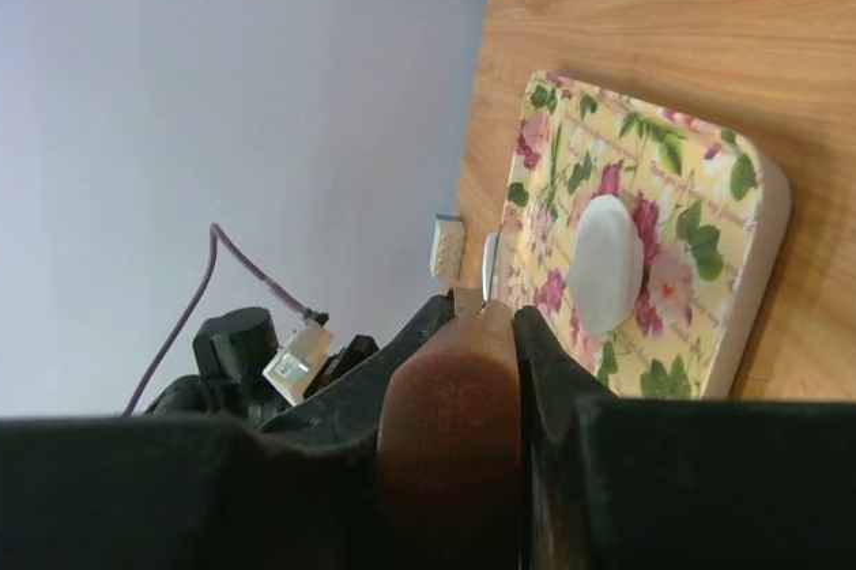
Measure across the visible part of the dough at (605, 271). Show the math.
Real size ≈ 6.8 cm
Opposite edges: (593, 335), (619, 202)
Size in the image = √((619 − 593)² + (335 − 202)²) = 136 px
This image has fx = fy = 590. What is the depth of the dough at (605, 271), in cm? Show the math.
Depth = focal length × real size ÷ size in the image = 590 × 6.8 ÷ 136 = 29.5 cm
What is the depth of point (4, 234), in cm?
75.5
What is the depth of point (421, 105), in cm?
80.8
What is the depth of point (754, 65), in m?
0.209
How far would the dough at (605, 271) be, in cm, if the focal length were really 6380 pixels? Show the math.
Depth = focal length × real size ÷ size in the image = 6380 × 6.8 ÷ 136 = 319.0 cm
